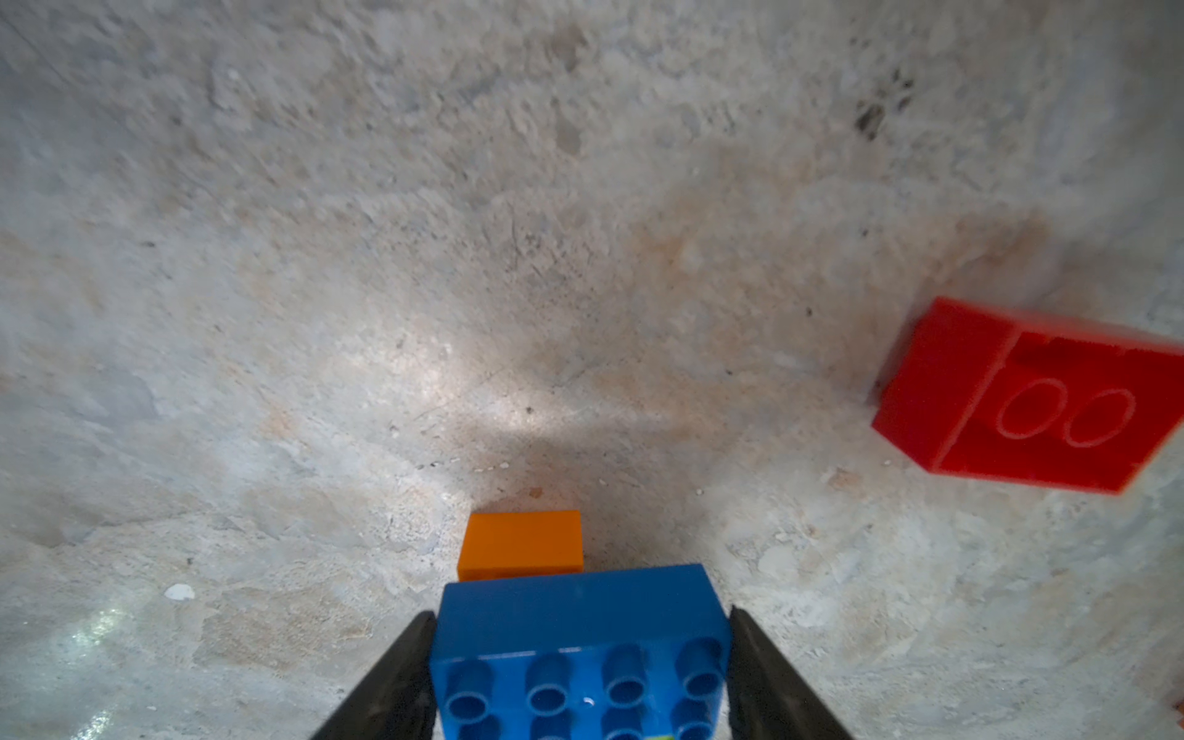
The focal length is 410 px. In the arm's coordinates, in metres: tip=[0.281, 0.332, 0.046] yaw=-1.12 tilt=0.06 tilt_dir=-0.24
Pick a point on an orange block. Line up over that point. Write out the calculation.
Orange block: pixel (521, 544)
Where the gripper would land: (577, 628)
Error right in the image ≈ -0.014 m
Error up in the image ≈ 0.007 m
Image right, in the arm's axes = (cos(yaw), sin(yaw)) = (cos(-1.12), sin(-1.12)) = (0.436, -0.900)
Image up, in the arm's axes = (-sin(yaw), cos(yaw)) = (0.900, 0.436)
Move = error right × image right + error up × image up = -0.014 × (0.436, -0.900) + 0.007 × (0.900, 0.436) = (0.000, 0.016) m
New position = tip + move = (0.281, 0.332) + (0.000, 0.016) = (0.281, 0.348) m
Length of the move = √(0.000² + 0.016²) = 0.016 m
Lined up already (within 0.02 m)? 0.016 < 0.02, so yes
